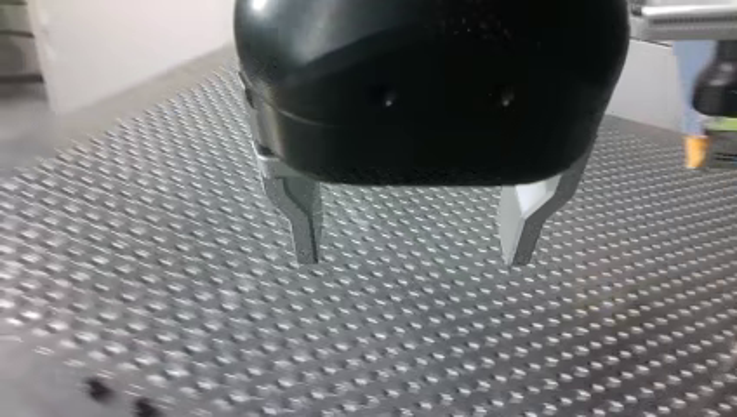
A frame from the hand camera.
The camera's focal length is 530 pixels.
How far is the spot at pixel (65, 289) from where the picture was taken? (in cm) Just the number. 34.4
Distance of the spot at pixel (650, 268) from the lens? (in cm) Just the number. 45.7
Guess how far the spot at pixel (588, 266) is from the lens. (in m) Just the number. 0.447
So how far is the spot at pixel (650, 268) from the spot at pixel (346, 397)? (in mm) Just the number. 303
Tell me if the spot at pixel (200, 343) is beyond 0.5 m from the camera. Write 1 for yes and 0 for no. 0
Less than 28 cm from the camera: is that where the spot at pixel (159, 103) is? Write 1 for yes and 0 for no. 0
